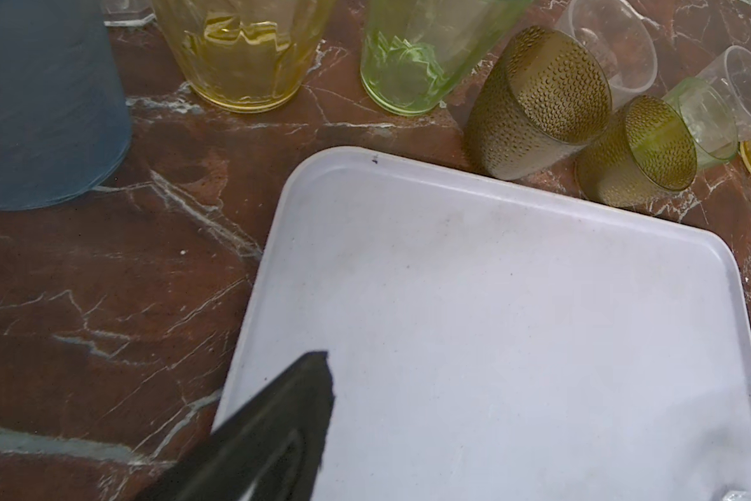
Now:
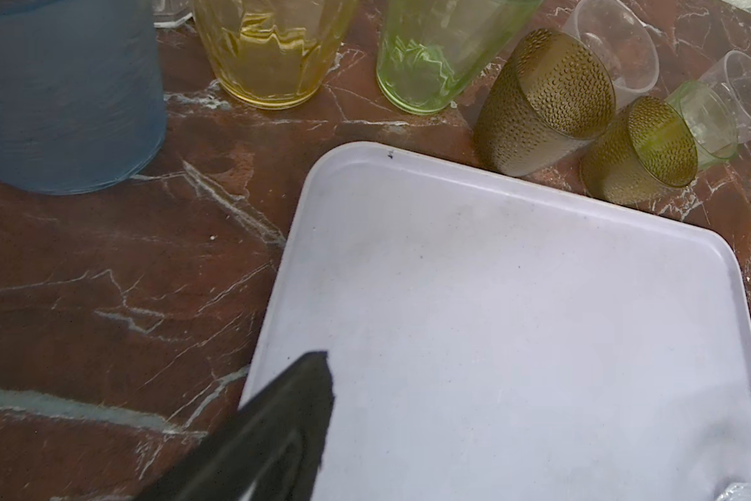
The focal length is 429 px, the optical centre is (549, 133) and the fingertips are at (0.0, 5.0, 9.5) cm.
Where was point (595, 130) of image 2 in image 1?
[590, 133]
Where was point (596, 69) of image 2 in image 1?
[592, 69]
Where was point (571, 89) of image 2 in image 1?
[565, 88]
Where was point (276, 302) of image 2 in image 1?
[251, 320]
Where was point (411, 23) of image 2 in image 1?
[394, 18]
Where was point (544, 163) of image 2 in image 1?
[536, 167]
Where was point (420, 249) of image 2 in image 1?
[407, 258]
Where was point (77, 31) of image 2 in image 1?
[16, 34]
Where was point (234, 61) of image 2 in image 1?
[201, 63]
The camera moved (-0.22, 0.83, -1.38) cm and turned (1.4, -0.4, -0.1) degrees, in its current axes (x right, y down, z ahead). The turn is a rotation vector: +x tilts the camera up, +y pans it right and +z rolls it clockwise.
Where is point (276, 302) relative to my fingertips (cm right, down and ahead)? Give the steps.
Same point in image 1: (251, 320)
Lens distortion: small
With the camera's turn undone = (251, 320) rotated by (-1.4, 0.4, 0.1) degrees = (252, 331)
Shift in y = 331 - 302 = 29 px
Pixels from centre = 331 - 133 = 198 px
Depth = (focal length * move down - pixels from centre * move ahead) / shift = (429 * 0.83 - 198 * (-1.38)) / 29 = (356.07 - (-273.24)) / 29 = 629.31 / 29 = 21.7 cm
Right of the camera ~ -13.8 cm
Down from the camera ~ 8.0 cm
From the fingertips = (right, down, depth) - fingertips = (-13.8, 8.0, 21.7) - (0.0, 5.0, 9.5) = (-13.8, 3.0, 12.2) cm
Is that point where the fingertips would close? no
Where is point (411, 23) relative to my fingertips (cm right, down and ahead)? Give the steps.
Same point in image 1: (394, 18)
Lens distortion: small, but non-square pixels can throw off triangulation
Depth by eye ~ 23.8 cm
Right of the camera ~ -7.7 cm
Down from the camera ~ -5.7 cm
From the fingertips = (right, down, depth) - fingertips = (-7.7, -5.7, 23.8) - (0.0, 5.0, 9.5) = (-7.7, -10.7, 14.3) cm
Is that point where the fingertips would close? no
